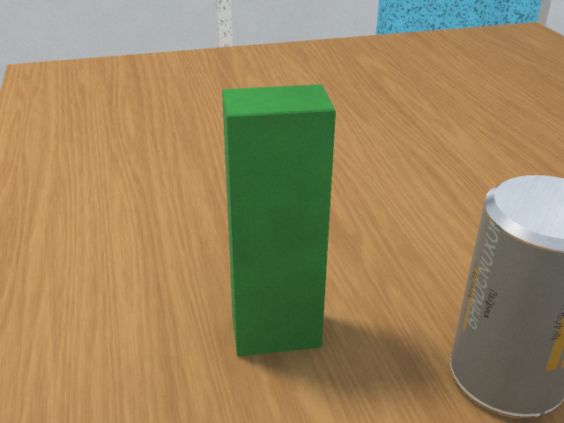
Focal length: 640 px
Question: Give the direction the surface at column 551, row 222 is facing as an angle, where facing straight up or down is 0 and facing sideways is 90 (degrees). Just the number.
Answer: 0

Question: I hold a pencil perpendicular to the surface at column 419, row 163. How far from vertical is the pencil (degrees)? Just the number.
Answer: 0

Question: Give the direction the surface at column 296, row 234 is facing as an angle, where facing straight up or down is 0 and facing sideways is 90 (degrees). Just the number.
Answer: 90

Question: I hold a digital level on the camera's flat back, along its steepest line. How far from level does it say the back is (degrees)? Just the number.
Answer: 56

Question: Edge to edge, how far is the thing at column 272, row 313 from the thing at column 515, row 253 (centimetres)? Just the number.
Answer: 7.7

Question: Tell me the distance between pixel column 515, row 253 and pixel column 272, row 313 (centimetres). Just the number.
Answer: 14.3

